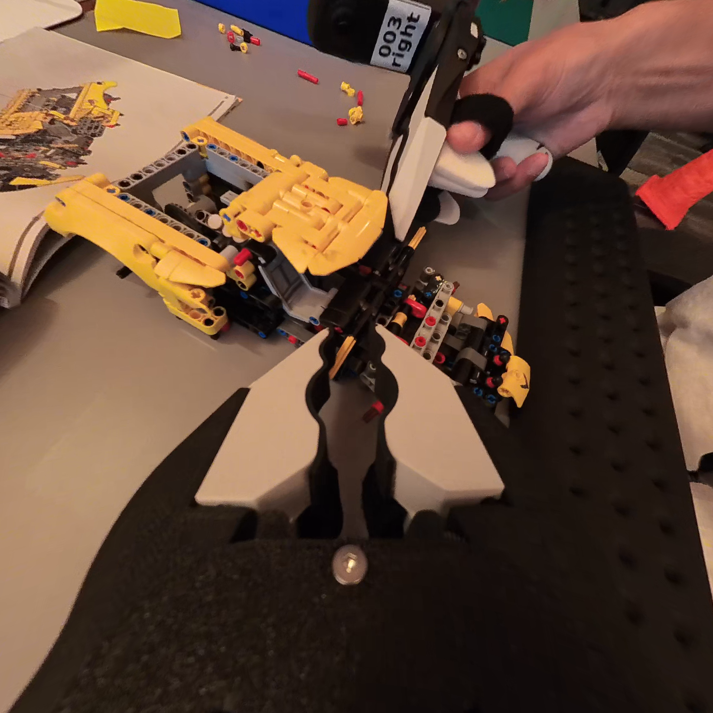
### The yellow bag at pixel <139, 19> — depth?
319 millimeters or so.

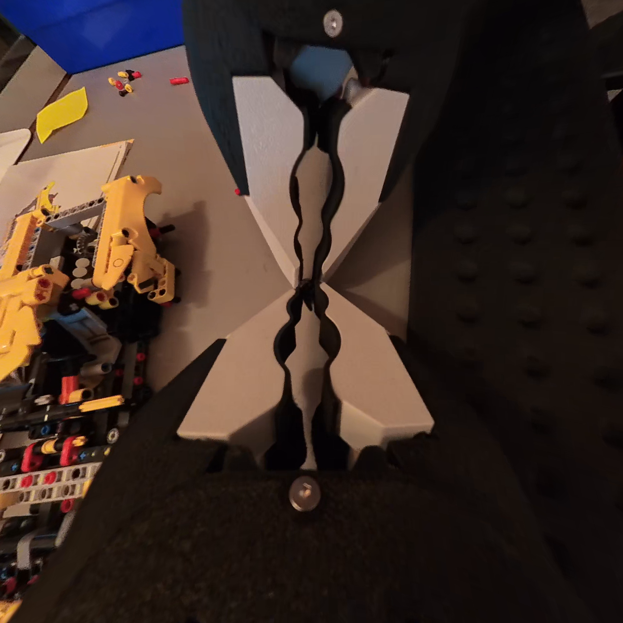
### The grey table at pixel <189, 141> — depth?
263 millimeters or so.

